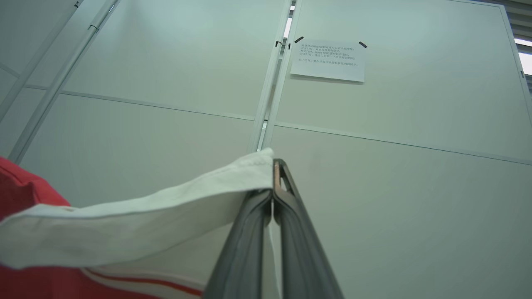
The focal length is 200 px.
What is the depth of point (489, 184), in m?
0.658
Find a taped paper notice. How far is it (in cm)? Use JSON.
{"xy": [328, 61], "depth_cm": 87.5}
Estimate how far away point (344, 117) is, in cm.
77.8
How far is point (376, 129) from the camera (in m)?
0.752
